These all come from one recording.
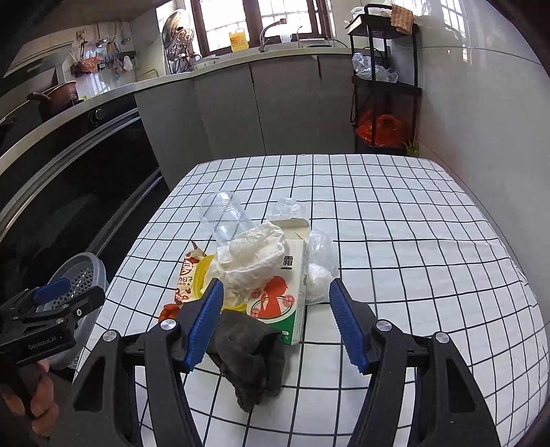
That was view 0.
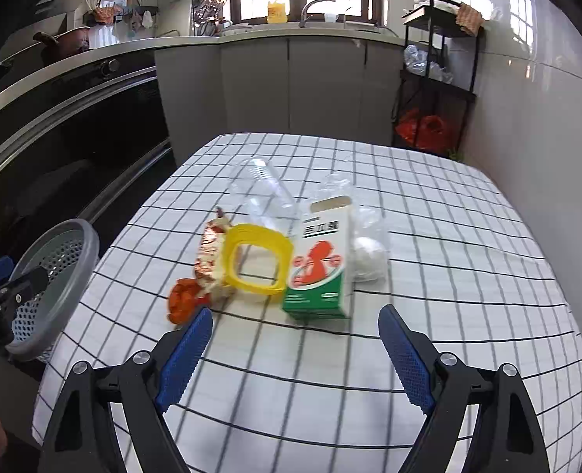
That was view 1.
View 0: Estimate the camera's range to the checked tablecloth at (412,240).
0.26 m.
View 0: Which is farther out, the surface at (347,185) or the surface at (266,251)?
The surface at (347,185).
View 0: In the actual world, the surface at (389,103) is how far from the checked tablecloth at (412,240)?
0.97 m.
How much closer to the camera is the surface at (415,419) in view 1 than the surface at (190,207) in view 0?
0.28 m.
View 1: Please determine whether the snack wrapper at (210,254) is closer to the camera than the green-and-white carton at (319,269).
No.
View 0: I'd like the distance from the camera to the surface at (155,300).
0.25 m.
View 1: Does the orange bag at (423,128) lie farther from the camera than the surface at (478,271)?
Yes.
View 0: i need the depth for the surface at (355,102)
0.88 m.
